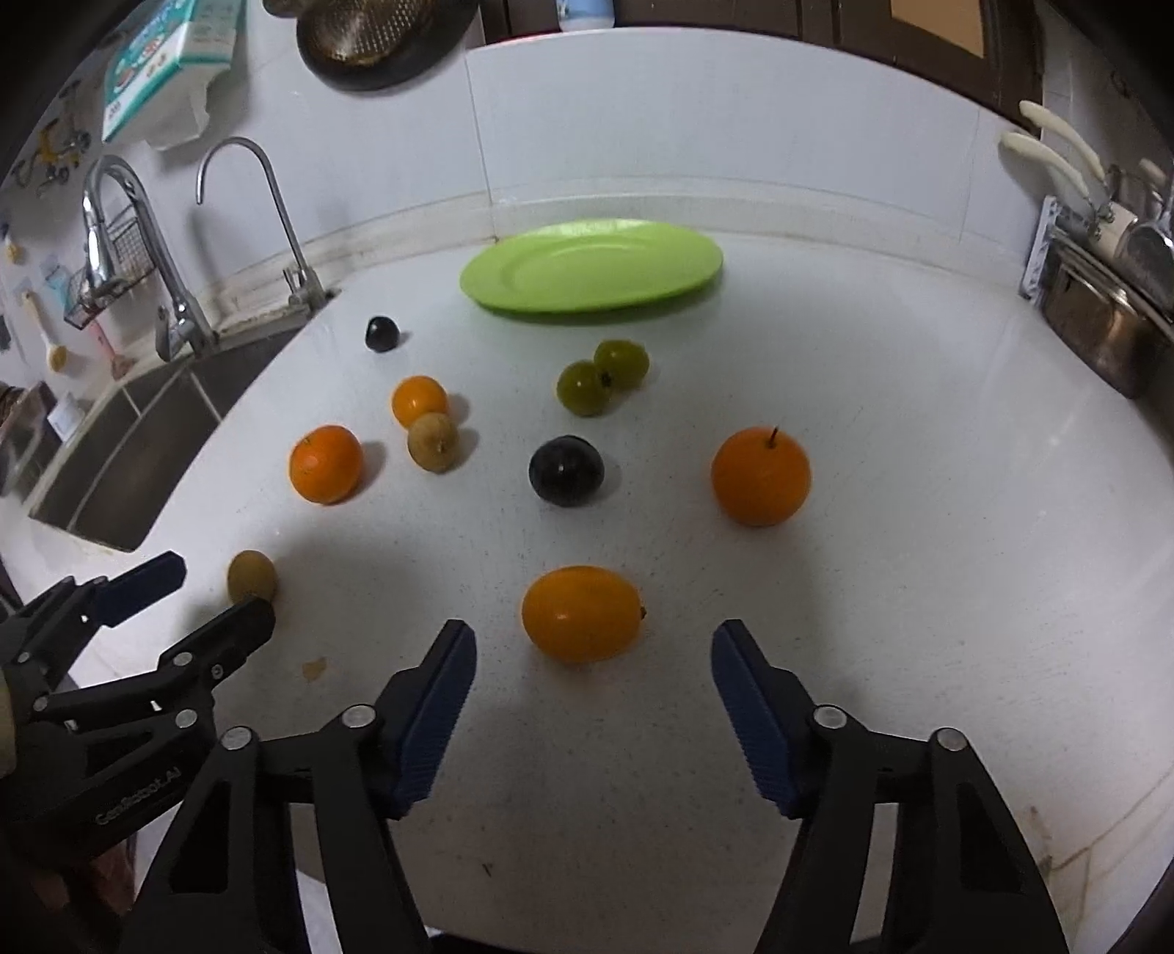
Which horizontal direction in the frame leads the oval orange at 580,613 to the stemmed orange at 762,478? Right.
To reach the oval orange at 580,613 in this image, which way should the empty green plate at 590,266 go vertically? Down.
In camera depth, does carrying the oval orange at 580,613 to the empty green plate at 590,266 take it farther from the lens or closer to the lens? Farther.
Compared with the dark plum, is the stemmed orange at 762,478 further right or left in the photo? Right.
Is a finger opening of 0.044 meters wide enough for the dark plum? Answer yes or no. Yes.
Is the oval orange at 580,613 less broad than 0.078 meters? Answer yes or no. Yes.
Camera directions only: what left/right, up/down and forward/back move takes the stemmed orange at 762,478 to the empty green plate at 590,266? Left by 0.064 meters, up by 0.197 meters and forward by 0.199 meters.
